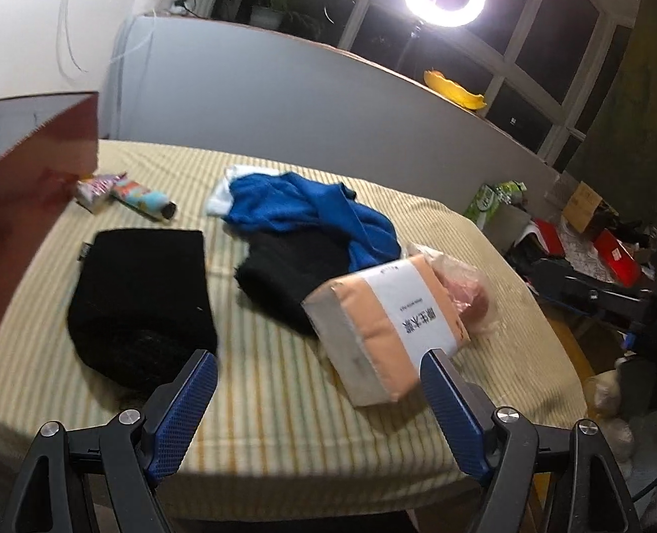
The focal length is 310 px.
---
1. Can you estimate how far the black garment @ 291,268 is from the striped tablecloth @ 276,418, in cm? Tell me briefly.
11.8 centimetres
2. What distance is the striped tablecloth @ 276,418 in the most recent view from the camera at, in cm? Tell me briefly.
I'd estimate 17.1 centimetres.
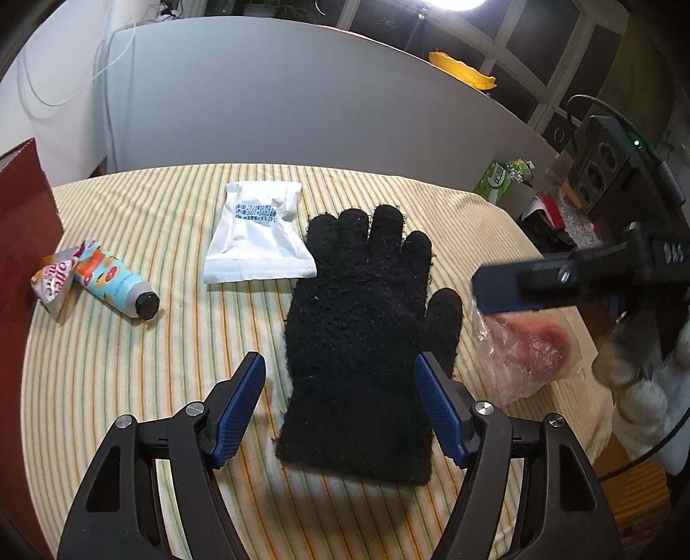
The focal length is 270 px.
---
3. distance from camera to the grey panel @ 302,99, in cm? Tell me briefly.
The grey panel @ 302,99 sits about 47.1 centimetres away.
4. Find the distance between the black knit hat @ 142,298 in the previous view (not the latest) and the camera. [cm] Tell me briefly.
Maybe 16.9 centimetres.
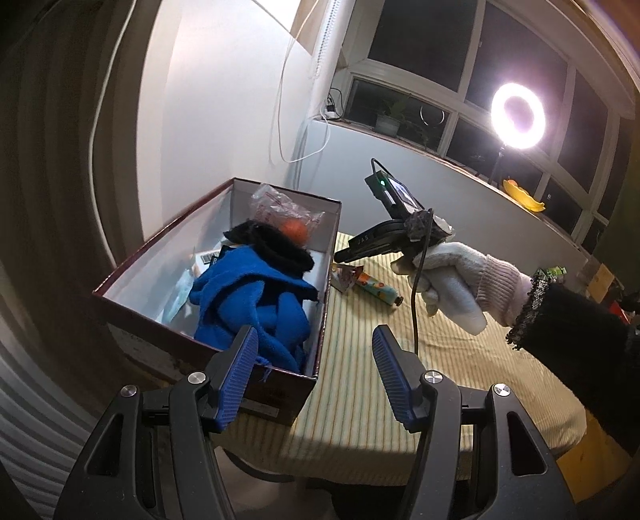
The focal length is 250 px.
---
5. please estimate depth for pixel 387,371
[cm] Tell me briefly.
Approximately 9.0 centimetres.
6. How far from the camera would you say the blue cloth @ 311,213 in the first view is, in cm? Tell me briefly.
Estimated at 30.2 centimetres.
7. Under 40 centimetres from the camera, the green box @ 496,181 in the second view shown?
nope
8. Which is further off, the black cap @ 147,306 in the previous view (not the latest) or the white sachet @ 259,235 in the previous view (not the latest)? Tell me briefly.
The farther one is the white sachet.
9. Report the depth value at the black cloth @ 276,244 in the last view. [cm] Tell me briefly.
Roughly 24.7 centimetres.
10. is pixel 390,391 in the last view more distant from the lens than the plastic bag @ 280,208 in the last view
nope
